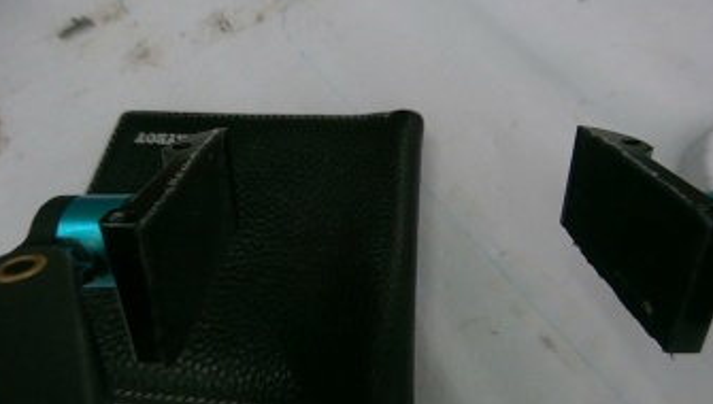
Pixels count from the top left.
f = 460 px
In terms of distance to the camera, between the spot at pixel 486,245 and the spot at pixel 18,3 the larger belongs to the spot at pixel 18,3.
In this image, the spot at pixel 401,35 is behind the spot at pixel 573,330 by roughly 2.3 in.
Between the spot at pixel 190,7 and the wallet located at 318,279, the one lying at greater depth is the spot at pixel 190,7.
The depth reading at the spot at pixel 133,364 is 5.0 in.
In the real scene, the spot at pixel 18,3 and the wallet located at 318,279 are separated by 8.8 in, point to point.
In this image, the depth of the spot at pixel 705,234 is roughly 2.8 in.
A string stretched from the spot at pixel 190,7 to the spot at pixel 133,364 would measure 6.4 in.
